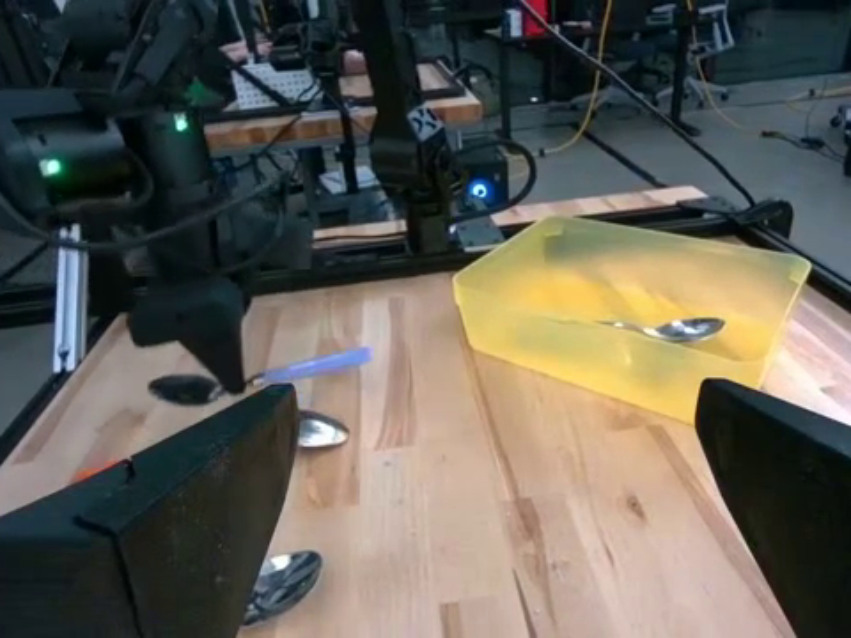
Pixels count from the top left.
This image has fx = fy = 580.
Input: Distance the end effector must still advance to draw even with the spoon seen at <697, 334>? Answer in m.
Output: About 0.357 m
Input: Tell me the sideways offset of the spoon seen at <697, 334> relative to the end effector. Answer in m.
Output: 0.190 m right
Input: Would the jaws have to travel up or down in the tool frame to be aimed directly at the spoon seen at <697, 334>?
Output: Down
